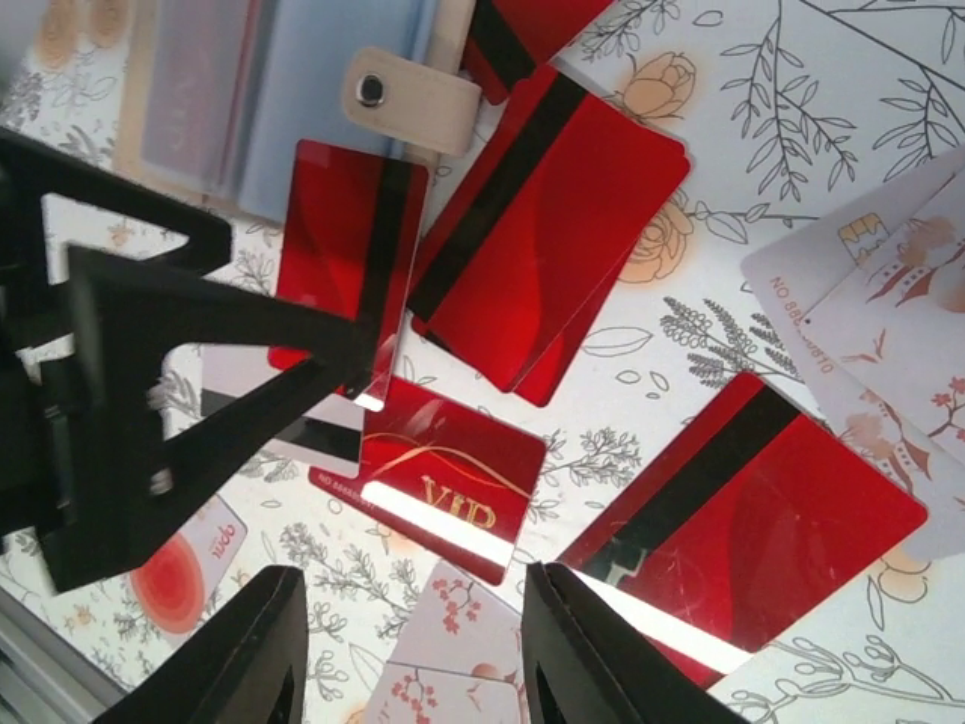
What's farther from the viewpoint: the red VIP card located at (445, 483) or the pale VIP card located at (928, 323)?
Answer:
red VIP card
Can I get the width of the red VIP card located at (445, 483)? Use millimeters. No need to be exact. Number only.
Answer:
64
